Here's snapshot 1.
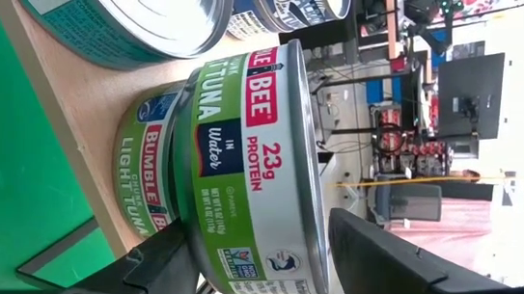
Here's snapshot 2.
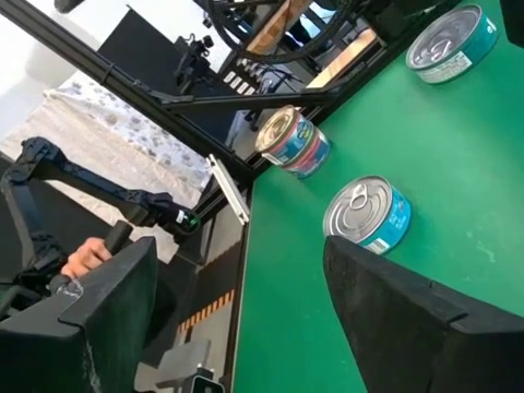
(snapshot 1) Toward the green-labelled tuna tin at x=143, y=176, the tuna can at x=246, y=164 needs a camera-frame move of 3.7 cm to the left, 0.4 cm down and 2.8 cm forward.
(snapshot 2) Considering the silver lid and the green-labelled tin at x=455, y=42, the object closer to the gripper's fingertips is the silver lid.
